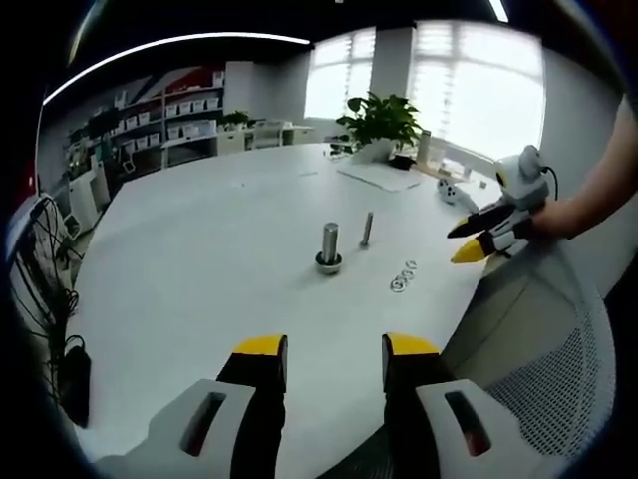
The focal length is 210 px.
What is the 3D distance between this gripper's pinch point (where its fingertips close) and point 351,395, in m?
0.094

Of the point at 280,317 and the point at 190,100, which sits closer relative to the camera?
the point at 280,317

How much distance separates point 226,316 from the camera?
0.210 meters

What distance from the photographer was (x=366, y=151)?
91.4 centimetres

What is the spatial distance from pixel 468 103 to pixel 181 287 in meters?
2.776

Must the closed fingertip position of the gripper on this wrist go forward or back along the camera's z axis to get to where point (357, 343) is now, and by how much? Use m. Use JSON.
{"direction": "forward", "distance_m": 0.078}

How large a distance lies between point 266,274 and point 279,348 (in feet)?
0.665

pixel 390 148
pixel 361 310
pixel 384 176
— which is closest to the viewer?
pixel 361 310

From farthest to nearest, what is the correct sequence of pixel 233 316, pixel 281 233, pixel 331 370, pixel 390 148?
pixel 390 148 > pixel 281 233 > pixel 233 316 > pixel 331 370

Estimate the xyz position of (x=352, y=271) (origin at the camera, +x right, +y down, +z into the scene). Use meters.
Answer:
(0.029, 0.042, 0.298)

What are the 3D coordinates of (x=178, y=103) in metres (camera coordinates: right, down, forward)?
(-3.281, -2.982, 2.849)

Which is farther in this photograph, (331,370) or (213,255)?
(213,255)

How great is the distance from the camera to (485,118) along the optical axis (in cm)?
154.7

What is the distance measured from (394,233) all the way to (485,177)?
1.581 meters

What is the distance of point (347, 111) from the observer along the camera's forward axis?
2.965 m

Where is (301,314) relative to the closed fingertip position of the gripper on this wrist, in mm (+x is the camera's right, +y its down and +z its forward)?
(-32, 31, 104)

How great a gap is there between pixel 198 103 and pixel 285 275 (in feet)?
16.618

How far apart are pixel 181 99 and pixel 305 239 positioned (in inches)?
199.56

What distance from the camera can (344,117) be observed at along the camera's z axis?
88.3 cm

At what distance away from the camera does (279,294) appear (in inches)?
9.83

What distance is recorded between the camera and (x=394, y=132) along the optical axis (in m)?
0.889

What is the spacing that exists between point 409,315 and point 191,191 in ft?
2.076

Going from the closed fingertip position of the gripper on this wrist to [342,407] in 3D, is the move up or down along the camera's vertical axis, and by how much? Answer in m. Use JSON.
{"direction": "down", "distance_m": 0.093}

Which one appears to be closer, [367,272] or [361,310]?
[361,310]

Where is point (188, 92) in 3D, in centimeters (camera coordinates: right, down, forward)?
(-308.7, -323.7, 285.8)

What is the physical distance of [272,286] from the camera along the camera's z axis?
0.259 metres

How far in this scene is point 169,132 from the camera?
301.4 centimetres
